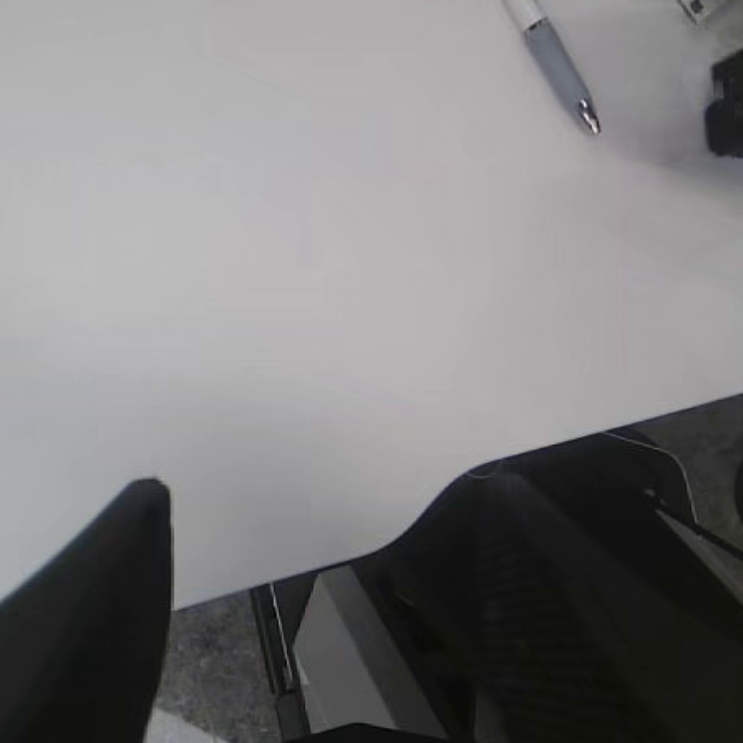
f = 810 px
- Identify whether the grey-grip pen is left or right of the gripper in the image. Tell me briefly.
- The side of the gripper that the grey-grip pen is on is the right.
